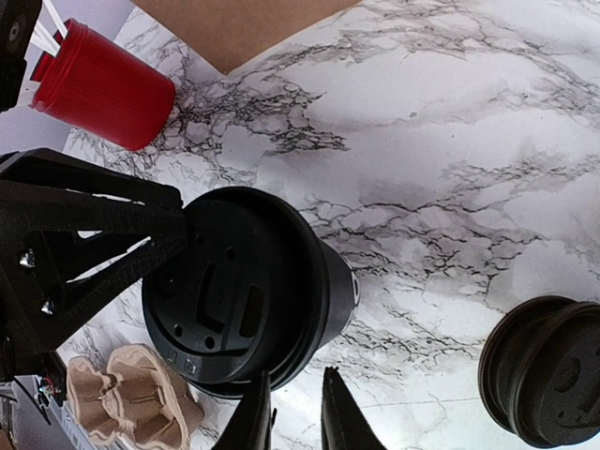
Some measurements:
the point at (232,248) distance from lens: 0.116 m
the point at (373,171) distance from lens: 0.223 m
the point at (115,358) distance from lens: 0.251 m
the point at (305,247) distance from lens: 0.114 m
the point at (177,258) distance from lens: 0.128 m
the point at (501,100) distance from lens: 0.187 m
